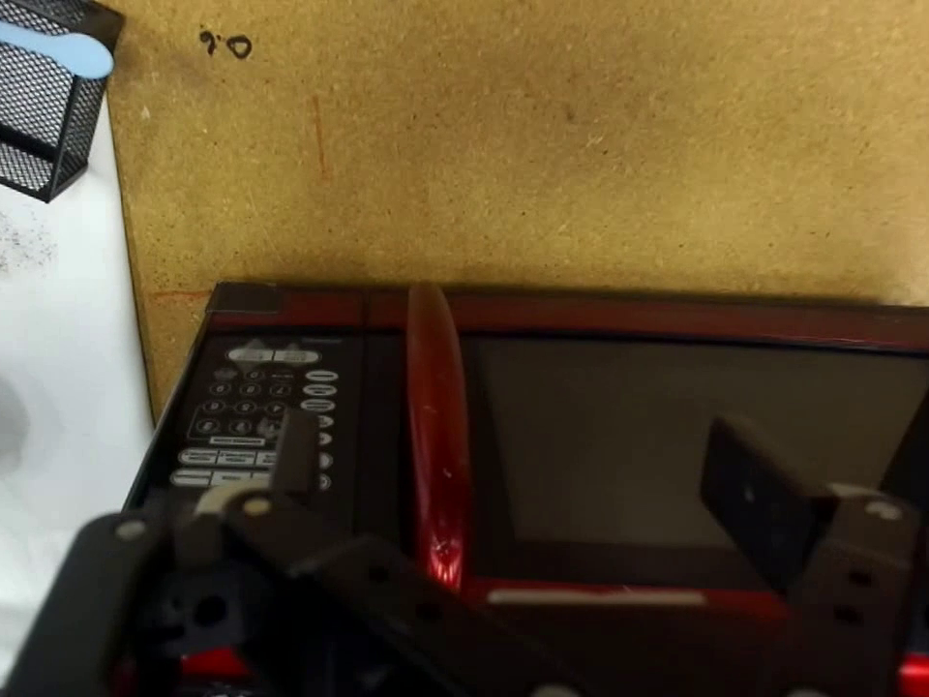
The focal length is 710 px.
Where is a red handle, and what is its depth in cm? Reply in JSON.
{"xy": [434, 349], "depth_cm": 33.0}
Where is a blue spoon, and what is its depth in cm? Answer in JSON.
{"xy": [76, 54], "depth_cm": 35.0}
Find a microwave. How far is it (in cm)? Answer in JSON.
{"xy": [515, 408], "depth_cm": 37.4}
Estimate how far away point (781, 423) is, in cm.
37.5
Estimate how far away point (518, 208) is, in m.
0.46
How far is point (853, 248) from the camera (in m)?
0.47
